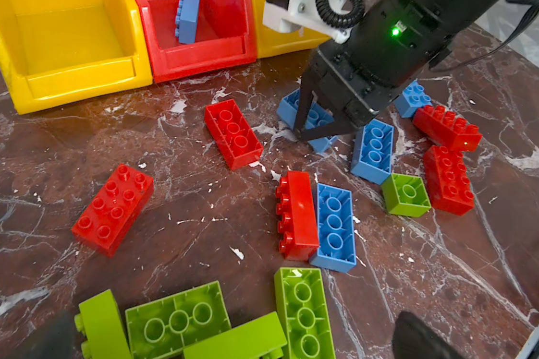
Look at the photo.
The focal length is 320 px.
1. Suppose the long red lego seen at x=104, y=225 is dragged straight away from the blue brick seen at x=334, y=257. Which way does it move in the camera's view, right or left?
left
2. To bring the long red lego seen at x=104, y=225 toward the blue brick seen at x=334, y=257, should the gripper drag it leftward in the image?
no
